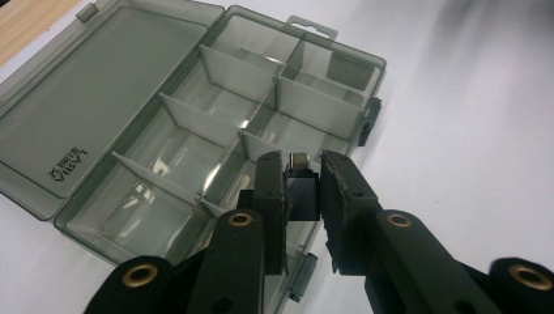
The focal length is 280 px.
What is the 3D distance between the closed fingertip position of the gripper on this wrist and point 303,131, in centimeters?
11.6

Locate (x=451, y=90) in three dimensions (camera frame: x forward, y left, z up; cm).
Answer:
(24.8, -15.3, 5.8)

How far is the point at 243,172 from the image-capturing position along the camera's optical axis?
0.685 ft

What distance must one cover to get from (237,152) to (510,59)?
0.27 meters

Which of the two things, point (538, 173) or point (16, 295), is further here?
point (538, 173)

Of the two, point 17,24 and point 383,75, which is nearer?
point 383,75

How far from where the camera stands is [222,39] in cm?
23.3

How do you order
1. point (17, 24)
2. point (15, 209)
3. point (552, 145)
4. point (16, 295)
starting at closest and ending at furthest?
point (16, 295) < point (15, 209) < point (552, 145) < point (17, 24)

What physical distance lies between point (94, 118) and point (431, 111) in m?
0.28

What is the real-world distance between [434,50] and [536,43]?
3.98 inches

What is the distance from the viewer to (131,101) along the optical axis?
0.23 metres

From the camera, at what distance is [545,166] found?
0.721 ft

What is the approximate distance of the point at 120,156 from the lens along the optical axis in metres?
0.17

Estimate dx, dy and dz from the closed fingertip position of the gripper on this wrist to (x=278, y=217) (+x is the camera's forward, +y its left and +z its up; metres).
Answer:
(-0.038, 0.009, -0.009)

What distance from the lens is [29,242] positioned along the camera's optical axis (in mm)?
189

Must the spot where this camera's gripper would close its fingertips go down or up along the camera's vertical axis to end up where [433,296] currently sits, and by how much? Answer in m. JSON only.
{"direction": "down", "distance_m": 0.016}

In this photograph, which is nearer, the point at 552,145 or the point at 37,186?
the point at 37,186

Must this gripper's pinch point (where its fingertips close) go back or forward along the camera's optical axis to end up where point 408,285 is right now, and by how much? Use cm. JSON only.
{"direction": "back", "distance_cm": 6.0}

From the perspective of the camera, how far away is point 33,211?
7.12 inches

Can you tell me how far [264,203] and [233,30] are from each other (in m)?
0.20

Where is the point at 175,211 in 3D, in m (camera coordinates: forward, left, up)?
(0.198, 0.071, -0.038)

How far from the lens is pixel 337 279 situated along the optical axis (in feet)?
0.60

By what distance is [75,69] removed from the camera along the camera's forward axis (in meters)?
0.24

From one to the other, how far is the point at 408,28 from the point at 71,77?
31.2 cm

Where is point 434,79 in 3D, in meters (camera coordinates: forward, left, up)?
(0.252, -0.141, 0.070)

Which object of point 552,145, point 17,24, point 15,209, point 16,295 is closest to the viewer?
point 16,295

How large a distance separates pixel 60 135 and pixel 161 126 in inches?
2.94
